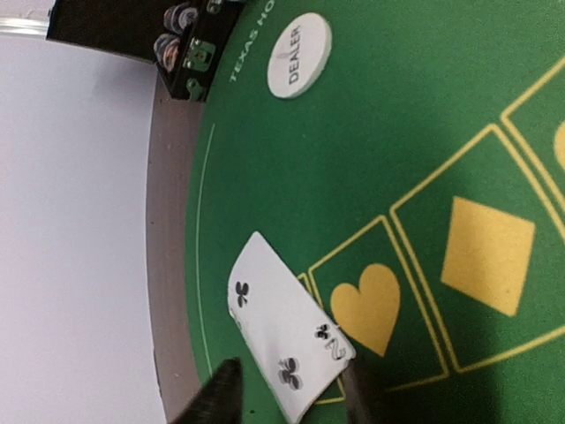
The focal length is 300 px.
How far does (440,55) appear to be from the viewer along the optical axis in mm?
76

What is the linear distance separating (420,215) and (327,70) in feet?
0.252

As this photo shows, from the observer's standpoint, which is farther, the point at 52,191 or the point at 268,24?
the point at 52,191

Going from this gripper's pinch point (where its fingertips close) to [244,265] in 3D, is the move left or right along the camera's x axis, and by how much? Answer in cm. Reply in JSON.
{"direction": "left", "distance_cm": 2.7}

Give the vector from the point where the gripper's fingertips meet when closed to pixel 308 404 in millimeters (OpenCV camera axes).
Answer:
(7, 26, 17)

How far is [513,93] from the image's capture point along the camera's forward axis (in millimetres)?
58

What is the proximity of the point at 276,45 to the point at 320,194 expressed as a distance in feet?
0.311

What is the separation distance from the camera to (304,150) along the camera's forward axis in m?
0.128

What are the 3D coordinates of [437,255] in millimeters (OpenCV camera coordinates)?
(42, 10, 77)

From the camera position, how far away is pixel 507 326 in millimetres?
58

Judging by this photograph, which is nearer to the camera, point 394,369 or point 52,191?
point 394,369

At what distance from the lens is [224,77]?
0.212 m

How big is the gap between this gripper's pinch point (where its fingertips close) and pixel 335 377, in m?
0.021

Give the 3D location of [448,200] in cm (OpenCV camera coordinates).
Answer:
(4.4, -0.6, 7.5)

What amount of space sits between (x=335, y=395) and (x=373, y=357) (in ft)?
0.091

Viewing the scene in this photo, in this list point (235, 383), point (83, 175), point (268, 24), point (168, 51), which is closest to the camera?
point (235, 383)

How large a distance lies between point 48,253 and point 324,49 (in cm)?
47.7

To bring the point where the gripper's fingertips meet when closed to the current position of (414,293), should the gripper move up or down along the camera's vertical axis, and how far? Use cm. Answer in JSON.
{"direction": "up", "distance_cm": 3.1}

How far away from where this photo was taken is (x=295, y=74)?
13.2 cm

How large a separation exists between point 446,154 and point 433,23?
47mm

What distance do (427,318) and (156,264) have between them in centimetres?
36.7

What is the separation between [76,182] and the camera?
0.412m

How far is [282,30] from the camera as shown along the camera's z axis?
0.150 m

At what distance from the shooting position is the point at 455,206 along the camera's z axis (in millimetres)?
74

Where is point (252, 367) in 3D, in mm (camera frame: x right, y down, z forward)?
(-21, 82, 153)

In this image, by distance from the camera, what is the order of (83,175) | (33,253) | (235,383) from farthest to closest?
1. (83,175)
2. (33,253)
3. (235,383)

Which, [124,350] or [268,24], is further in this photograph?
[124,350]
